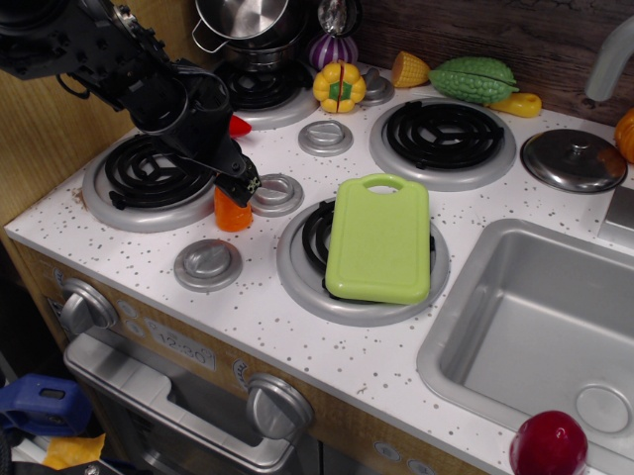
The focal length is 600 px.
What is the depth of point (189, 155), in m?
0.412
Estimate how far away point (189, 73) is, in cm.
38.3
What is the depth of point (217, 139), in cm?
41.4
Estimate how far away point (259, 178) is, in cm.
44.7
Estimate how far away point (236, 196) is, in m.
0.431
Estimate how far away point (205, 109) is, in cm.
39.8
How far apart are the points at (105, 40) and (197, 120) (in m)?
0.109
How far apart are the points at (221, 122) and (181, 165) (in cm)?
7.5
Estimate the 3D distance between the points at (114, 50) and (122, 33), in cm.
1.2
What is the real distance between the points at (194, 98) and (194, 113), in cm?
1.1
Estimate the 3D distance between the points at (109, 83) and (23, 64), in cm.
7.8
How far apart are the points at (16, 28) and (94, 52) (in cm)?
5.6
